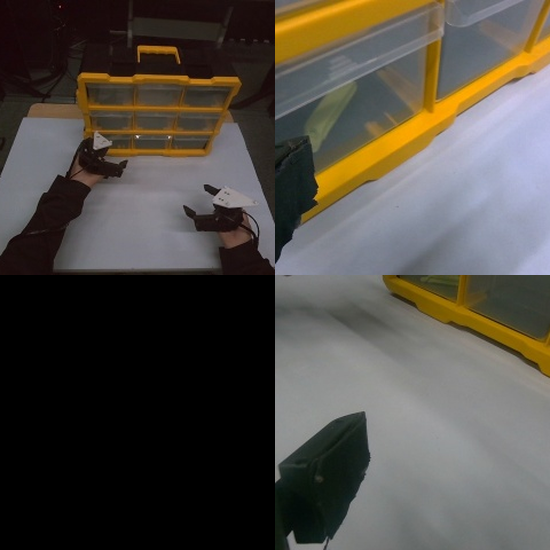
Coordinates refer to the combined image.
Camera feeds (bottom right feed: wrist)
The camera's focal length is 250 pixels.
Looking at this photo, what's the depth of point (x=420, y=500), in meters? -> Roughly 0.16 meters
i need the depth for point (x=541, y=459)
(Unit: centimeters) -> Roughly 18 centimeters
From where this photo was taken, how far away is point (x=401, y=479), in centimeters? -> Roughly 17 centimeters
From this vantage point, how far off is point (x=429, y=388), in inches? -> Roughly 9 inches
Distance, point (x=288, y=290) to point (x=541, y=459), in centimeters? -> Roughly 41 centimeters
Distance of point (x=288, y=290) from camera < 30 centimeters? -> No
